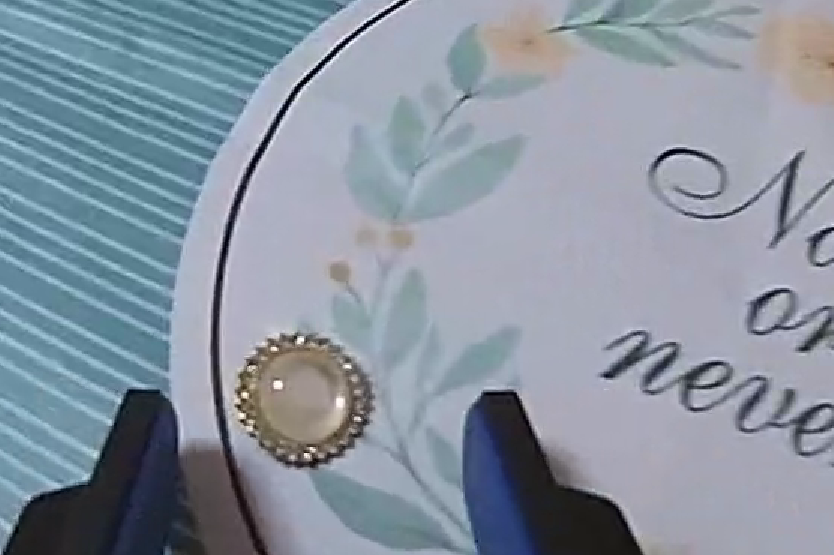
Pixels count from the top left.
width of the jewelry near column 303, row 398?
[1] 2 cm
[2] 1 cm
1
